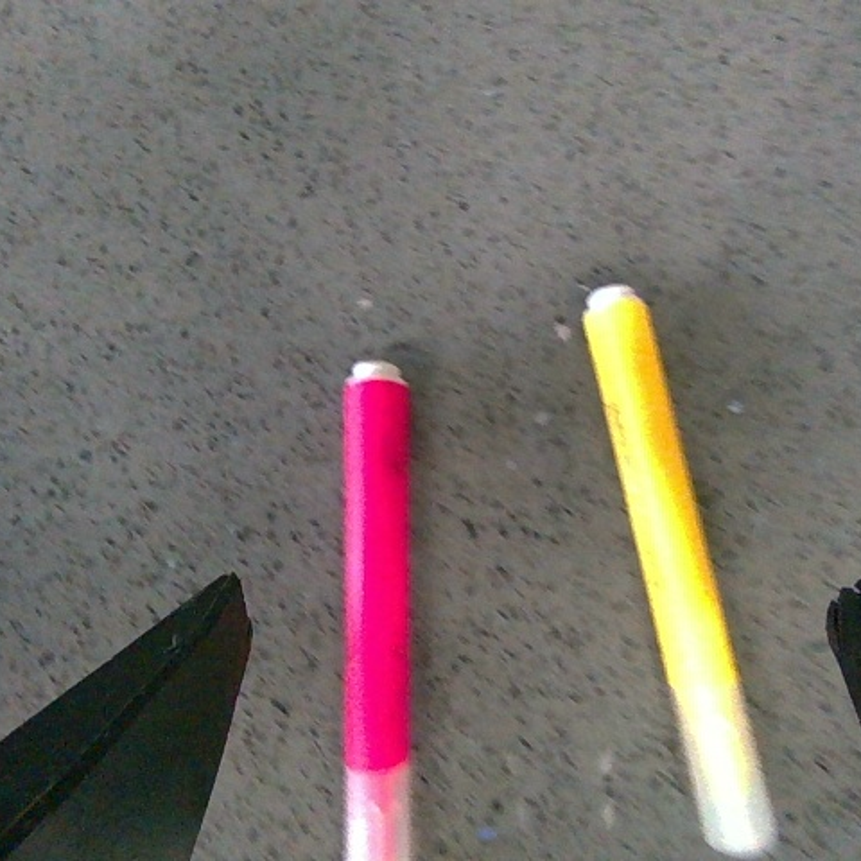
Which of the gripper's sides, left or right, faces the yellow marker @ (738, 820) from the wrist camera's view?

Right.

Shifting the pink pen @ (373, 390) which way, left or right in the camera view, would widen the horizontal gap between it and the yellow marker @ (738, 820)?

Left.

